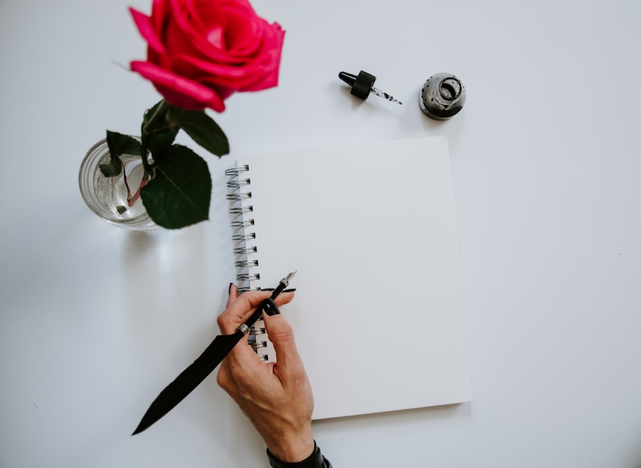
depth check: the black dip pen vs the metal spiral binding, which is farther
The metal spiral binding.
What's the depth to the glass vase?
37.6 cm.
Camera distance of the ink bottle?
40.6 cm.
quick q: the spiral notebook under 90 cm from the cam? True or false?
True.
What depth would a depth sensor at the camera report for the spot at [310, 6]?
42.3 cm.
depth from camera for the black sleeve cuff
37.8 cm.
